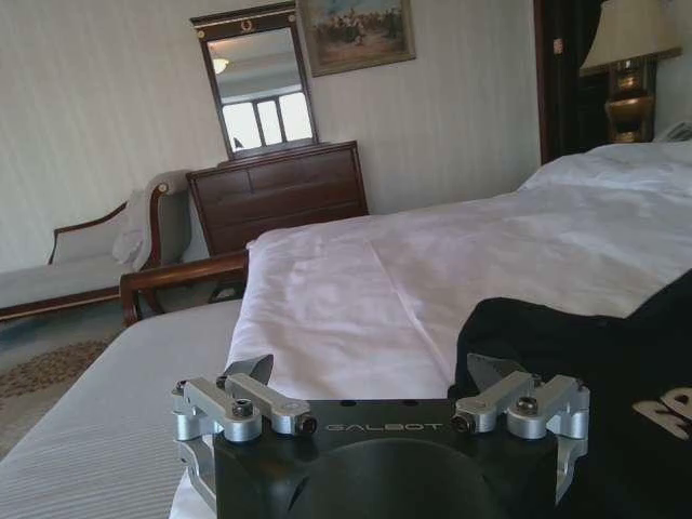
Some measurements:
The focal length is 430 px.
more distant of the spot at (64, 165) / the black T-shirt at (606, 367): The spot at (64, 165)
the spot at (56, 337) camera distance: 2.7 m
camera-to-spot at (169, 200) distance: 2.7 m
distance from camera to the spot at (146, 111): 3.1 m
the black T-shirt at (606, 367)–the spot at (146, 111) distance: 3.4 m
